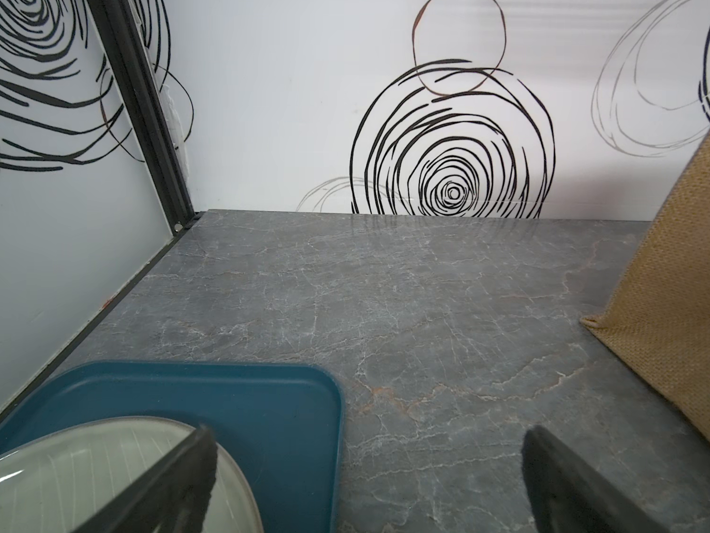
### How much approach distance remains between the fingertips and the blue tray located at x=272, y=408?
Around 9.5cm

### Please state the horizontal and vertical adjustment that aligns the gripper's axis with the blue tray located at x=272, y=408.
7.1cm to the left, 10.6cm down

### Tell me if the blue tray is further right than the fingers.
No

